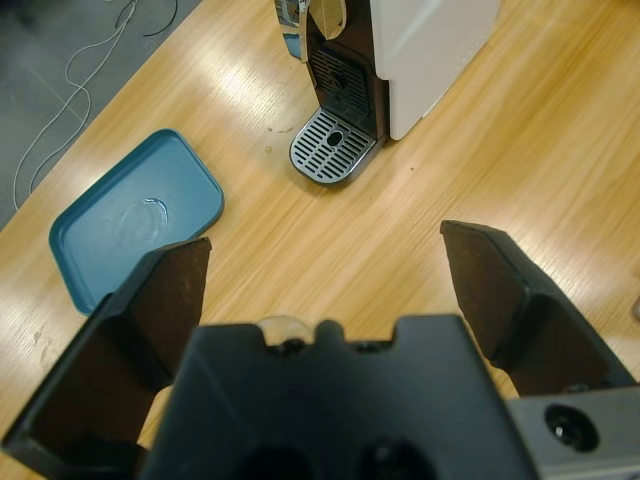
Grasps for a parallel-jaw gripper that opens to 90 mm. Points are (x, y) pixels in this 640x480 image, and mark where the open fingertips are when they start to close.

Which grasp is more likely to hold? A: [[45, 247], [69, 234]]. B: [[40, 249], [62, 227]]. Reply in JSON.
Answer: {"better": "A", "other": "finger_hits_object"}

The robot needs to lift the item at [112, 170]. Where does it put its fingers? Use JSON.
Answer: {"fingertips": [[127, 148], [130, 182]]}

